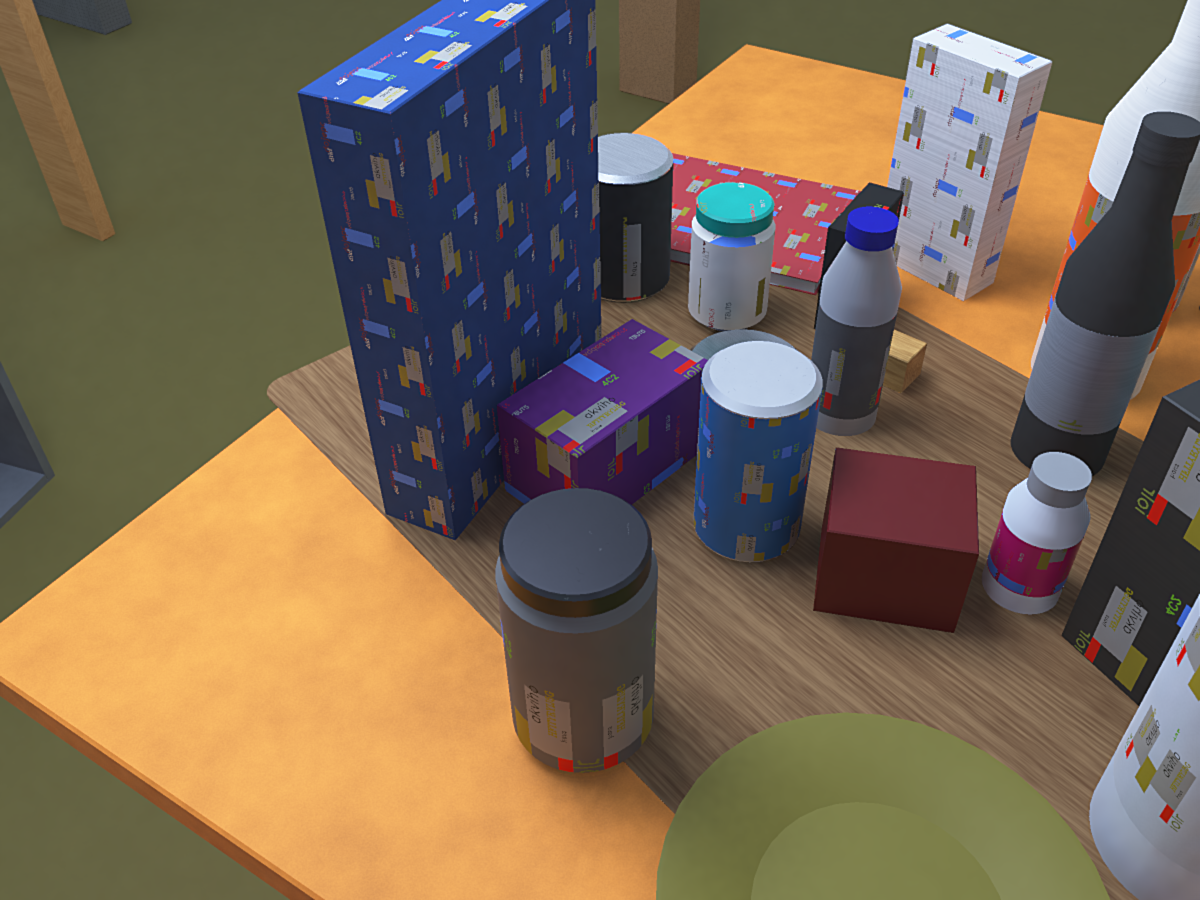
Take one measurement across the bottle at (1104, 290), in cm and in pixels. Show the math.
Actual size ≈ 5.8 cm
Endpoints: (1063, 274), (1163, 313)
Size in pixels = √((1163 - 1063)² + (313 - 274)²) = 107 px
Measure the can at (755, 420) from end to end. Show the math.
Actual size ≈ 13.2 cm
Endpoints: (736, 560), (767, 342)
Size in pixels = √((767 - 736)² + (560 - 342)²) = 220 px
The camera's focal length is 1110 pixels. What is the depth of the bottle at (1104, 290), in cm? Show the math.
Depth = focal length × actual size / size in pixels = 1110 × 5.8 / 107 = 60.2 cm
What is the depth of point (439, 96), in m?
0.527
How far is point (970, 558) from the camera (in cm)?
58.5
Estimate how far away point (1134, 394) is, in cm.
77.4
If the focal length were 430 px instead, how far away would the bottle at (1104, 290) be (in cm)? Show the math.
Depth = focal length × actual size / size in pixels = 430 × 5.8 / 107 = 23.3 cm
